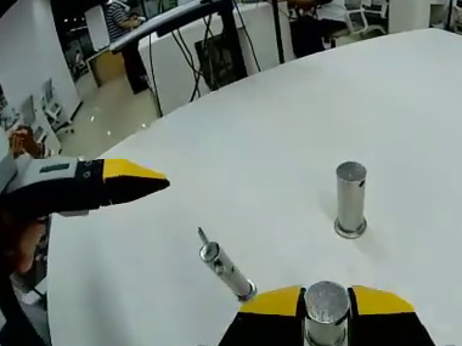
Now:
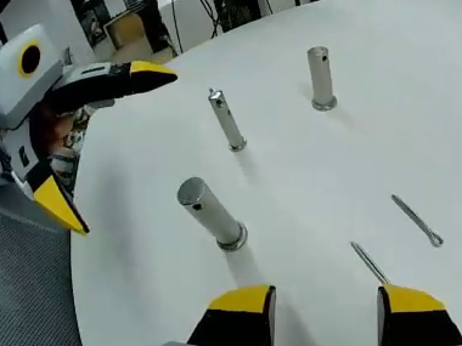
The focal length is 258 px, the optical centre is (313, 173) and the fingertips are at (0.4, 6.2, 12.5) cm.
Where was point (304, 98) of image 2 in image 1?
[325, 217]
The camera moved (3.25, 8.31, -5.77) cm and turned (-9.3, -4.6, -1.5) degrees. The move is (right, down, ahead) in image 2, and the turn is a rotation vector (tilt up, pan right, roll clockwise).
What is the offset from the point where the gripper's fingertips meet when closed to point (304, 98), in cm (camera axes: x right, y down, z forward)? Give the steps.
In image 1: (325, 217)
Lens distortion: small
With the camera's turn undone = (325, 217) rotated by (9.3, 4.6, 1.5) degrees = (345, 175)
Shift in y = 175 - 98 = 77 px
Pixels from centre = 175 - 173 = 2 px
Depth = (focal length · move down - pixels from centre · move ahead) / shift = (258 · 8.31 - 2 · (-5.77)) / 77 = (2143.98 - (-11.54)) / 77 = 2155.52 / 77 = 28.0 cm
Right of the camera ≈ -1.0 cm
Down from the camera ≈ -8.4 cm
Offset = (right, down, depth) - fingertips = (-1.0, -8.4, 28.0) - (0.4, 6.2, 12.5) = (-1.4, -14.6, 15.5) cm
Between the fingers? no
